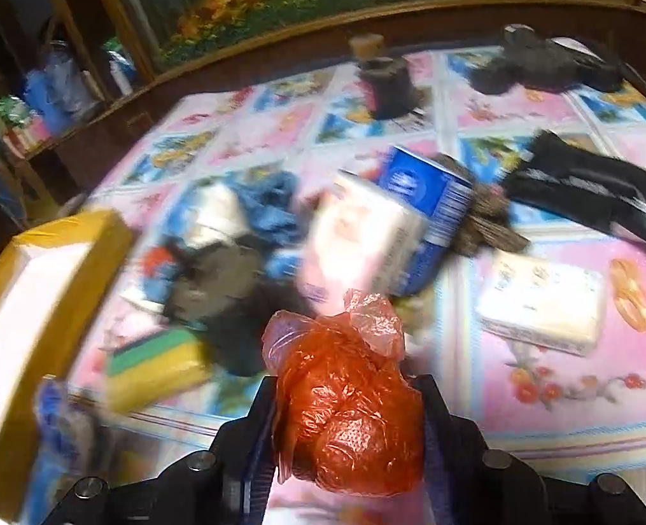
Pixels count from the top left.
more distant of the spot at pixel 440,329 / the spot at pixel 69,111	spot at pixel 69,111
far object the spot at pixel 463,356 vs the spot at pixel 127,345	spot at pixel 127,345
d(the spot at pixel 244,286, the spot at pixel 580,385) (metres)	0.176
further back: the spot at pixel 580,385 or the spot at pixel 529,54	spot at pixel 529,54
